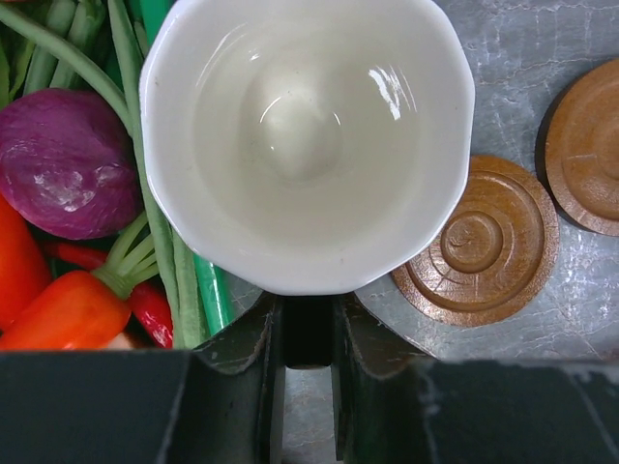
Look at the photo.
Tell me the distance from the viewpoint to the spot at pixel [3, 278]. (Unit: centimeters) 18.7 cm.
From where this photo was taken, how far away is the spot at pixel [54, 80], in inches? 7.8 in.
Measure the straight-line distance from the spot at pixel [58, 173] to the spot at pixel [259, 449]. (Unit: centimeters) 16.2 cm.
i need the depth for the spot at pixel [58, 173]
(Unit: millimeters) 171 mm.
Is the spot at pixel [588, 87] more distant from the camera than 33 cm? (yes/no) No.
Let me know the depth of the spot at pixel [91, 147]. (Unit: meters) 0.175 m.
